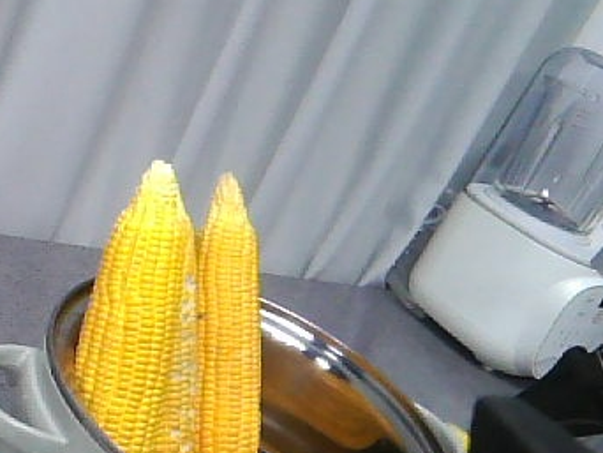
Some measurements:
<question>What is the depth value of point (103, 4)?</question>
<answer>725mm</answer>
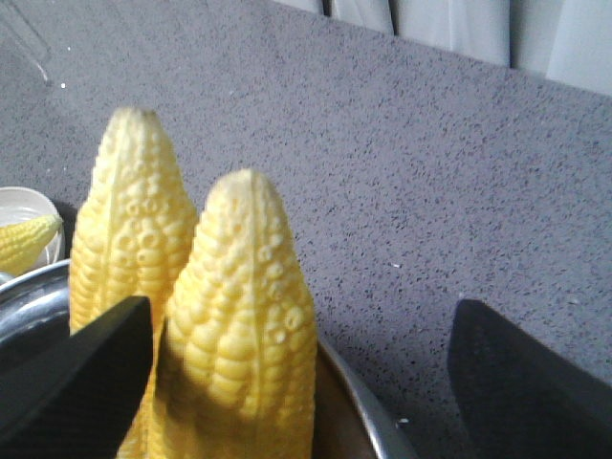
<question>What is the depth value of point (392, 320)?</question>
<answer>288mm</answer>
